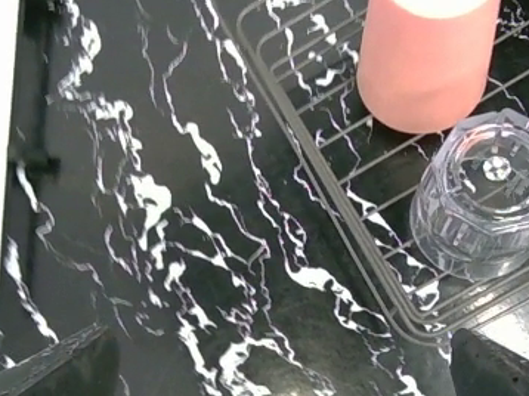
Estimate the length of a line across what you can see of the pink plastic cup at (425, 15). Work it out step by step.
Actual span ~ 6.6 cm
Opposite edges: (367, 5), (494, 28)
Span in the image = sqrt((494 - 367)**2 + (28 - 5)**2) = 129 px
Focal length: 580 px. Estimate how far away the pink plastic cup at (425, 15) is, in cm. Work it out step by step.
Depth = focal length * actual span / span in the image = 580 * 6.6 / 129 = 29.7 cm
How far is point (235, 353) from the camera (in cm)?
41.6
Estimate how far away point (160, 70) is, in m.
0.461
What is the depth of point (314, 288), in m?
0.413
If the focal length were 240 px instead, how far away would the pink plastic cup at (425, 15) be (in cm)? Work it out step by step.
Depth = focal length * actual span / span in the image = 240 * 6.6 / 129 = 12.3 cm
